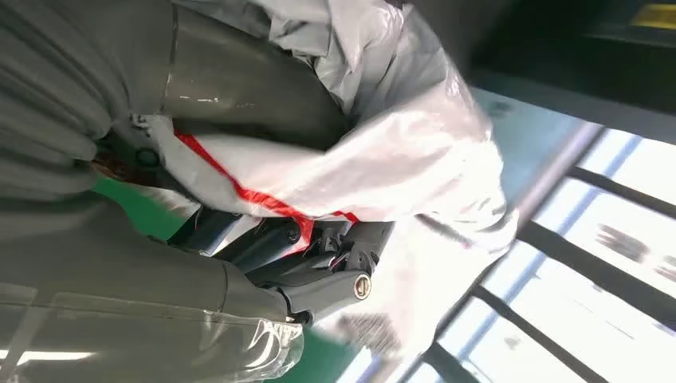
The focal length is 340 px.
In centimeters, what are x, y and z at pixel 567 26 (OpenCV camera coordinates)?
(20.0, -14.7, 29.4)

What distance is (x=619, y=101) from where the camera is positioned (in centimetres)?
25.1

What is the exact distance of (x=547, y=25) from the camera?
1.000 ft

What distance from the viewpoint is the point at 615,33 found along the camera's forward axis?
0.27 metres

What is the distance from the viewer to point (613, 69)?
0.26m

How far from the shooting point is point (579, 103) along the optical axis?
10.79 inches

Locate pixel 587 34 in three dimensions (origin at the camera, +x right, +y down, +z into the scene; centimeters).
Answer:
(20.8, -13.4, 28.2)

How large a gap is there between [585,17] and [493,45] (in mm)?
73

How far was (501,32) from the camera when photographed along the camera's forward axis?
32.9 centimetres

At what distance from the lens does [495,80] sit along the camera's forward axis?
1.066ft

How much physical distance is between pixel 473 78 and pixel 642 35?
127mm

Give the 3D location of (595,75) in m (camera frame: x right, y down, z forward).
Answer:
(0.203, -0.095, 0.267)

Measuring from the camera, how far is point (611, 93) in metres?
0.26

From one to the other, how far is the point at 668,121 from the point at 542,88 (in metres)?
0.09

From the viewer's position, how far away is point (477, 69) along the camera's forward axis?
0.33 metres
